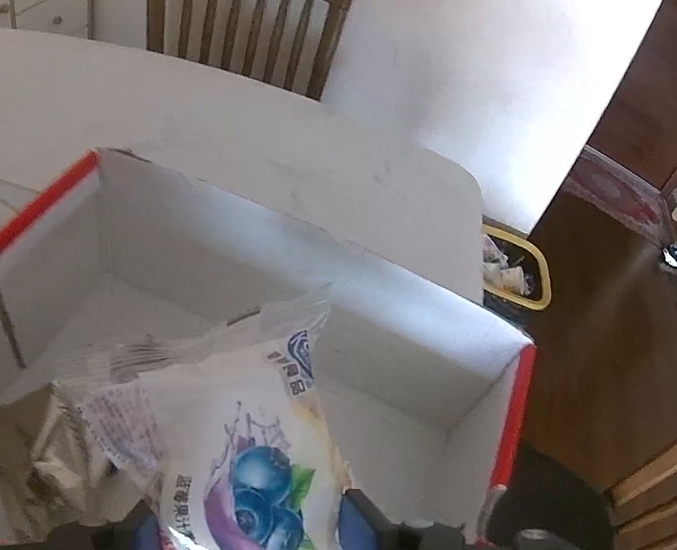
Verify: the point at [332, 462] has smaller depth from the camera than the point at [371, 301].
Yes
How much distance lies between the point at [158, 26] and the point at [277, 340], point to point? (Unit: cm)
121.0
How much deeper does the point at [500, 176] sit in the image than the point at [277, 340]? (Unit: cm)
116.3
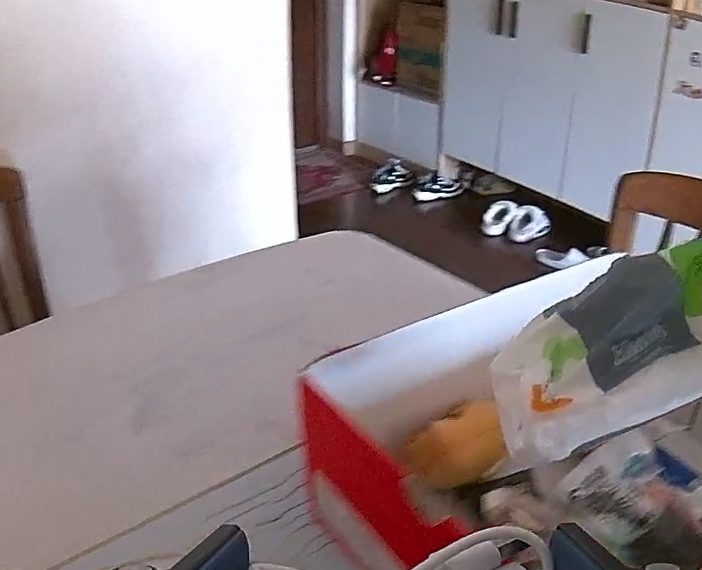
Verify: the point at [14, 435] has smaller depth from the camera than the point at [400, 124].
Yes
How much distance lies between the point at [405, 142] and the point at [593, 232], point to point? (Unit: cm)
106.0
